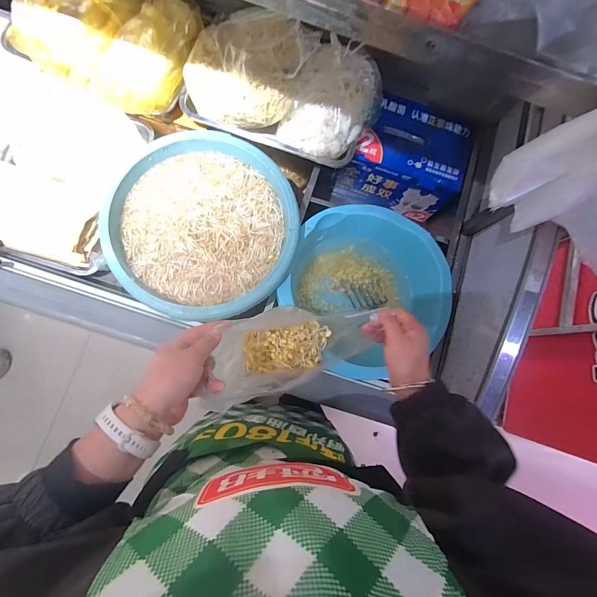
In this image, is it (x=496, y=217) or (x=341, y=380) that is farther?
(x=496, y=217)

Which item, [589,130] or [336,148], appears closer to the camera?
[589,130]

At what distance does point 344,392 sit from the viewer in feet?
1.99

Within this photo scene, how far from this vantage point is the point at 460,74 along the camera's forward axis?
0.75 metres

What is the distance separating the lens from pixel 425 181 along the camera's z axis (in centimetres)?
77.3

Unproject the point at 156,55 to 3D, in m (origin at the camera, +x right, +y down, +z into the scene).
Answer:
(-0.285, -0.489, 0.638)

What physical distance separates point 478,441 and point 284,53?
75.8 centimetres

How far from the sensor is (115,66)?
2.006 ft

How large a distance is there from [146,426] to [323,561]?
0.20m

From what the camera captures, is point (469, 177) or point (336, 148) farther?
point (469, 177)

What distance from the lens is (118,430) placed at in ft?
0.97

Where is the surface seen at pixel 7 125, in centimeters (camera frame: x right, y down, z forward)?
(-77.8, -46.2, 84.7)

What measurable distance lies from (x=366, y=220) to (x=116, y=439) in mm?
650

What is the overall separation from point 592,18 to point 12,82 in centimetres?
123.8

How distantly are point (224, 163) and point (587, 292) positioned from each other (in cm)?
121.8

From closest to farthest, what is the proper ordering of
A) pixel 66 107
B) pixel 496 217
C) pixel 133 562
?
pixel 133 562, pixel 496 217, pixel 66 107

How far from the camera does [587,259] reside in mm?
484

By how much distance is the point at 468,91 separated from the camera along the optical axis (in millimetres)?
765

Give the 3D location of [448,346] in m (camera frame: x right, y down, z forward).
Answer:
(0.328, 0.104, 0.694)

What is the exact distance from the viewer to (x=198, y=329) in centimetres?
39.7

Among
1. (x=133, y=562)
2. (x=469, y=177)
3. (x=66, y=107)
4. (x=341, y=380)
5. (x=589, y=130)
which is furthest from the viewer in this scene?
(x=66, y=107)

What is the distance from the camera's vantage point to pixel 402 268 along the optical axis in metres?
0.79

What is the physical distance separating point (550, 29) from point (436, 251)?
40.0 centimetres
